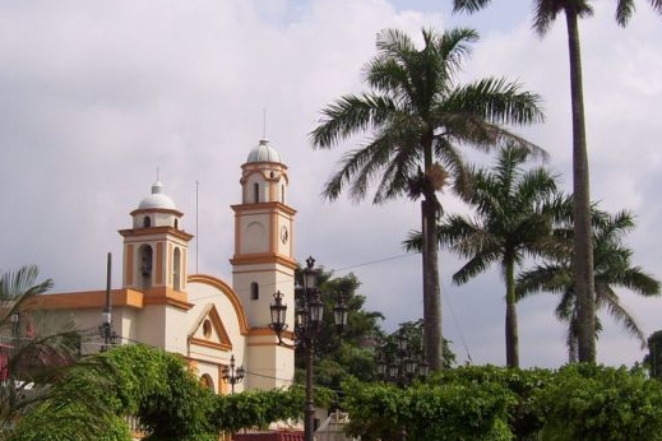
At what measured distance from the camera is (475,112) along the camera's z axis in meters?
33.0

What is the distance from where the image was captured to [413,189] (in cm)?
3330

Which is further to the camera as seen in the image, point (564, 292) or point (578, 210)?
point (564, 292)

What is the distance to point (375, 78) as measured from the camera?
33.5 meters

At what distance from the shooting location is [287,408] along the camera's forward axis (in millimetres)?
35384

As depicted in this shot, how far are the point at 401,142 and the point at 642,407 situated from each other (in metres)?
11.8

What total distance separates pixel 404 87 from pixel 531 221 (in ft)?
28.3

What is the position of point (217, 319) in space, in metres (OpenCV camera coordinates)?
(-6.20, 5.40, 63.78)

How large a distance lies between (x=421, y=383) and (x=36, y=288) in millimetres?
14666

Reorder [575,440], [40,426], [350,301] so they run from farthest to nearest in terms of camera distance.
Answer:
[350,301] > [575,440] > [40,426]

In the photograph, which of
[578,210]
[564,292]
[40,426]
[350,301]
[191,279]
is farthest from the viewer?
[350,301]

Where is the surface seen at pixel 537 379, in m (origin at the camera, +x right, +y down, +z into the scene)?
(4.62, 3.57, 26.77)

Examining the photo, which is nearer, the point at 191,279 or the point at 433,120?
the point at 433,120

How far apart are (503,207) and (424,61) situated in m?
8.31

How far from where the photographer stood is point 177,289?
201ft

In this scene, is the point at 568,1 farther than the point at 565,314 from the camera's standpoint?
No

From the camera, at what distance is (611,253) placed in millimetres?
45434

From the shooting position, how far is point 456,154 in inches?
1311

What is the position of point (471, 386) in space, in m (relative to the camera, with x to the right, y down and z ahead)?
(2.89, 3.44, 24.52)

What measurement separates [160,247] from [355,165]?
29.7 meters

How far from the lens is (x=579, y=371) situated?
2548 centimetres

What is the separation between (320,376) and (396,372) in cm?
4009

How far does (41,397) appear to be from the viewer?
15176 millimetres
